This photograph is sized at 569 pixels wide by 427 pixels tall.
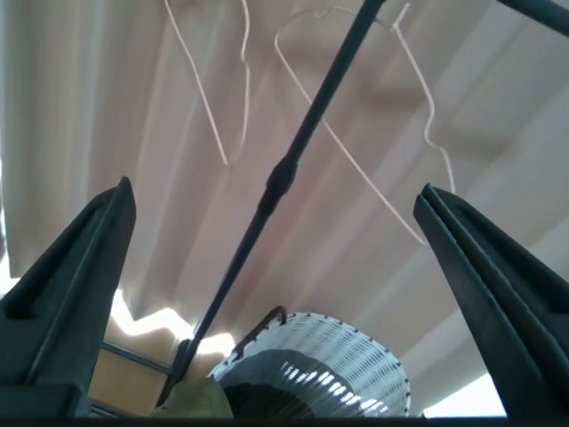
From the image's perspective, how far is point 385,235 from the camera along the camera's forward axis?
885 millimetres

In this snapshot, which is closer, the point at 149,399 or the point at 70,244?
the point at 70,244

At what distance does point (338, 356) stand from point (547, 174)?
573 millimetres

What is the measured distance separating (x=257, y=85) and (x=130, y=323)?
2.683ft

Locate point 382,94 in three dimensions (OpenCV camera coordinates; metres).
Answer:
(0.166, -0.205, 0.677)

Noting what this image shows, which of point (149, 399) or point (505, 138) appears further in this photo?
point (149, 399)

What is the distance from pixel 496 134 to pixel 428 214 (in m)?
0.627

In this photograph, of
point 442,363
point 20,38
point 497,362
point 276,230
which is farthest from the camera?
point 442,363

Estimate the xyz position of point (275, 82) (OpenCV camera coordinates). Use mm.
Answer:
(-17, -233, 687)

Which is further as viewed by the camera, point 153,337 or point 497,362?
point 153,337

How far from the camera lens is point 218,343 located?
1.178m

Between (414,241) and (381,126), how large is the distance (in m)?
0.303

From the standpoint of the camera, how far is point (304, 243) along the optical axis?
919mm

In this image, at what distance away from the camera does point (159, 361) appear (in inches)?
42.58

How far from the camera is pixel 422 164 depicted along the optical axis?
75.9 centimetres

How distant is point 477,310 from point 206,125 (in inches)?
25.89

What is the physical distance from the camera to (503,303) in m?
0.129

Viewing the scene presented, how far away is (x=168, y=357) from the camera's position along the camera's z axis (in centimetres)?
110.3

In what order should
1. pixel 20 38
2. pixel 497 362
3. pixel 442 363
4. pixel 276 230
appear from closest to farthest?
1. pixel 497 362
2. pixel 20 38
3. pixel 276 230
4. pixel 442 363

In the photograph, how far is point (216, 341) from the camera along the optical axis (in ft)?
3.863

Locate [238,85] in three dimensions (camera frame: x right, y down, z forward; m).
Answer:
(-0.083, -0.231, 0.692)

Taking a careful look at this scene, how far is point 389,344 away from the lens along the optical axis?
112.2 cm

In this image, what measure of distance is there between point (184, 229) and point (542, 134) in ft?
2.441
